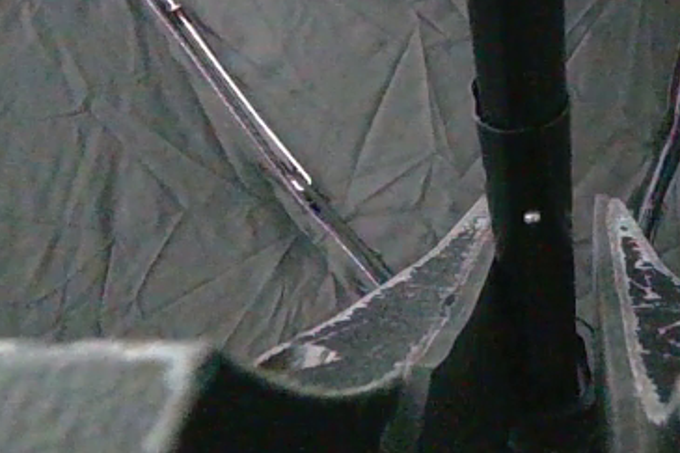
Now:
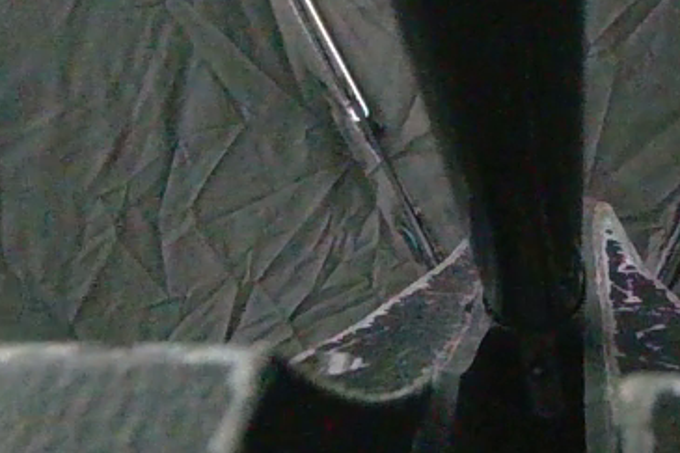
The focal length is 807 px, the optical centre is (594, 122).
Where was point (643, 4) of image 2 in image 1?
out of view
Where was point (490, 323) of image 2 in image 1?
on the gripper
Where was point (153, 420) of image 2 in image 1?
on the gripper
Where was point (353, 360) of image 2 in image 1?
on the gripper
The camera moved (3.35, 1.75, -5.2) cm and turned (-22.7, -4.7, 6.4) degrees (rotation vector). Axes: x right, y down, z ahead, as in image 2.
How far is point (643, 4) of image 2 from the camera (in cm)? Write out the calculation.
In image 1: out of view, so can't triangulate
Depth ≈ 24.8 cm
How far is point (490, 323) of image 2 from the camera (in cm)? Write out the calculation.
In image 1: it moves with the camera, so can't triangulate
Depth ≈ 8.8 cm
